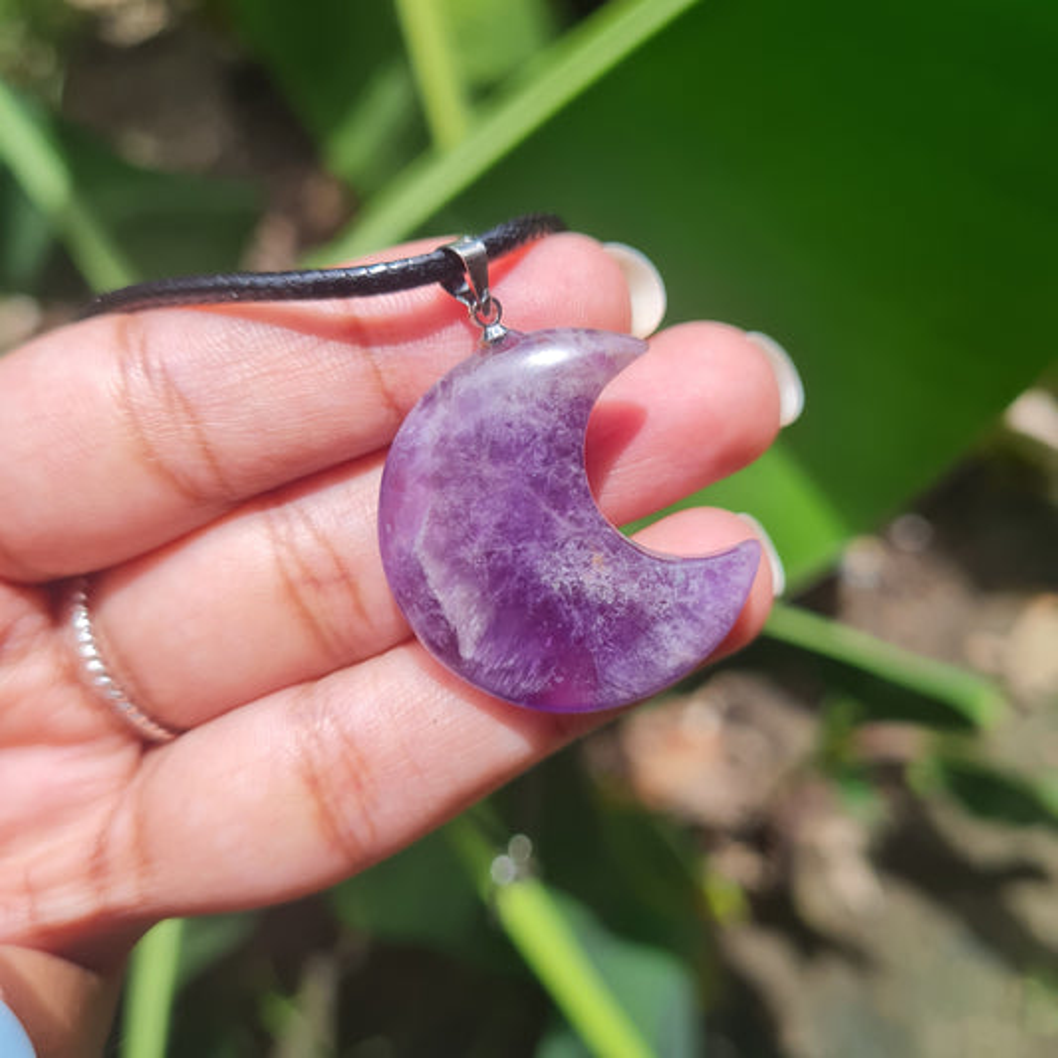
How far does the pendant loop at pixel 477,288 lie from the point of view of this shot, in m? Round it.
The camera is 0.11 m from the pendant loop at pixel 477,288.

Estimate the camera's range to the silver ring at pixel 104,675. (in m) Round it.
Somewhere near 0.12 m.

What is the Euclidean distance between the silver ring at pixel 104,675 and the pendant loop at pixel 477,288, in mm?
~44 mm

